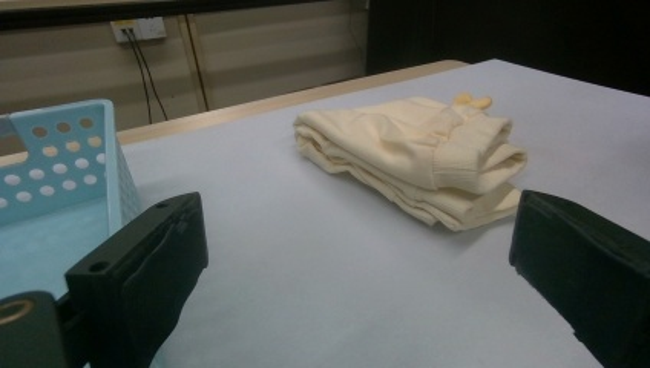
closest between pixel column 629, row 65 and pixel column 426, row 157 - Pixel column 426, row 157
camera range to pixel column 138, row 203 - 11 inches
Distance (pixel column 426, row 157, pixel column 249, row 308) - 6 inches
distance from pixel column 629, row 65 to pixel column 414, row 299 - 38 inches
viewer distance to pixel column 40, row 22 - 31 inches
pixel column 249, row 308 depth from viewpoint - 8 inches
